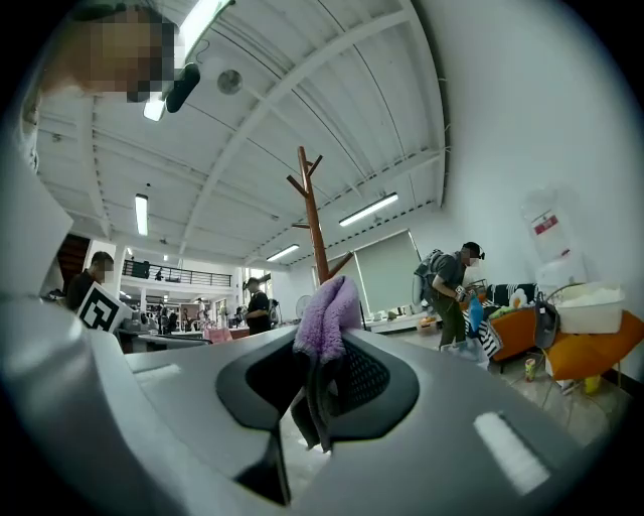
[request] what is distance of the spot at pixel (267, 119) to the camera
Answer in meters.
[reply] 1.26
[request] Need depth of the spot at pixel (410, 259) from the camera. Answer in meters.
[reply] 3.63
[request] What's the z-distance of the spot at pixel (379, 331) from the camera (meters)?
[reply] 3.58
